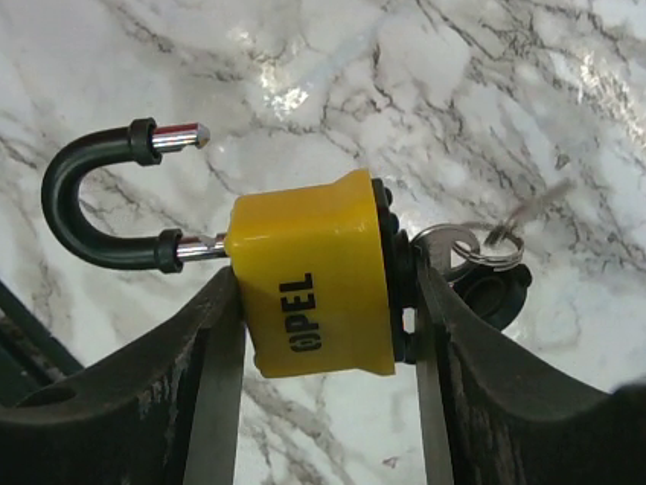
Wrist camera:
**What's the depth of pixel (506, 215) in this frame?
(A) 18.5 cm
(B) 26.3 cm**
B

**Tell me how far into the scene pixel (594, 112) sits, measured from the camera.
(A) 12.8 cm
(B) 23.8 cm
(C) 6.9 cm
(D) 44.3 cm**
B

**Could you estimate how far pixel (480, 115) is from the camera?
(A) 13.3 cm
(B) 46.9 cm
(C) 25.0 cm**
C

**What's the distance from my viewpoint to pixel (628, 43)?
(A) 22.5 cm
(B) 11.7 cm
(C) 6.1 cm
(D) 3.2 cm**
A

